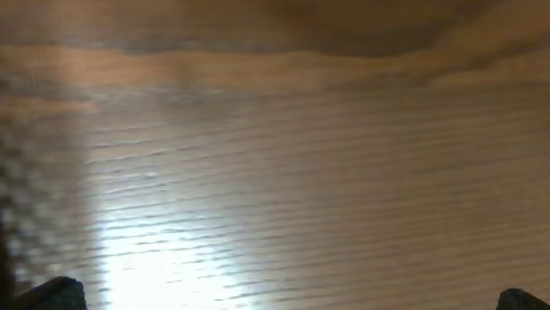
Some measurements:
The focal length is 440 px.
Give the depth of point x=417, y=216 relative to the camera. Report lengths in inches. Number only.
7.8
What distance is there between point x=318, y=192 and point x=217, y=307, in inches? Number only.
2.7
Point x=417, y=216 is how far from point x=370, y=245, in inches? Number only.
1.0
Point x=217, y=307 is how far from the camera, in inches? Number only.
7.7
